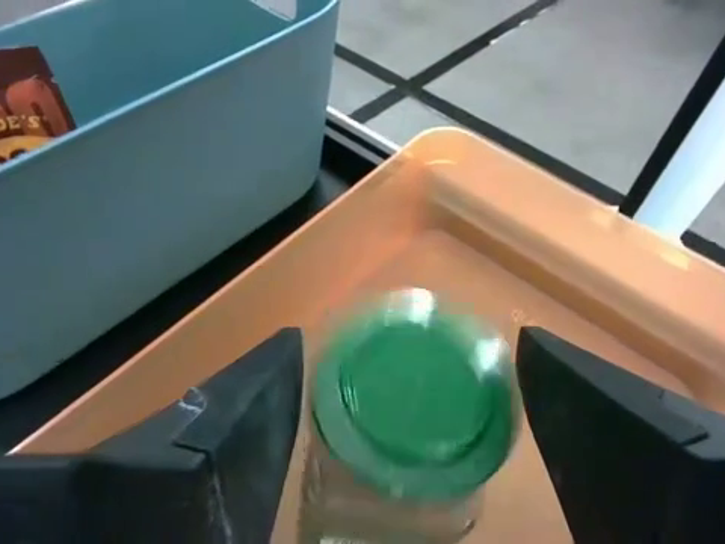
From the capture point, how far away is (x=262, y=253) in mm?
289

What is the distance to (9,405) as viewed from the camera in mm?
233

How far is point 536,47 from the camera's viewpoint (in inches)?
84.05

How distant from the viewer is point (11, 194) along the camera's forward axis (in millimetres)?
155

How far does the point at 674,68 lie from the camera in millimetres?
2041

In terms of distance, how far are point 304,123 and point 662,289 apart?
7.53 inches

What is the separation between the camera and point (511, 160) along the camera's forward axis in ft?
0.81

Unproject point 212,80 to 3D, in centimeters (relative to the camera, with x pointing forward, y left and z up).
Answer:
(18.4, 5.6, 7.2)

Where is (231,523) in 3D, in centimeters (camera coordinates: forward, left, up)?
(6.5, 1.7, -3.3)

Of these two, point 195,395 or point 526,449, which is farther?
point 526,449

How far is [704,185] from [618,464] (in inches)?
50.51

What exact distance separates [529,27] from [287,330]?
256.0cm

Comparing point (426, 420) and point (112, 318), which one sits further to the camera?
point (112, 318)

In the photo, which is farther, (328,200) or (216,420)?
(328,200)

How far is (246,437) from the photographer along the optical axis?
69 mm

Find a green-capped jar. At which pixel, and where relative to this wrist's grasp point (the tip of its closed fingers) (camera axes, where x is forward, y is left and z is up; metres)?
(414, 389), offset (-0.010, 0.003, -0.006)

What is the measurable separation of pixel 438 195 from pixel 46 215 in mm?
185

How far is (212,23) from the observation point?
33.3cm
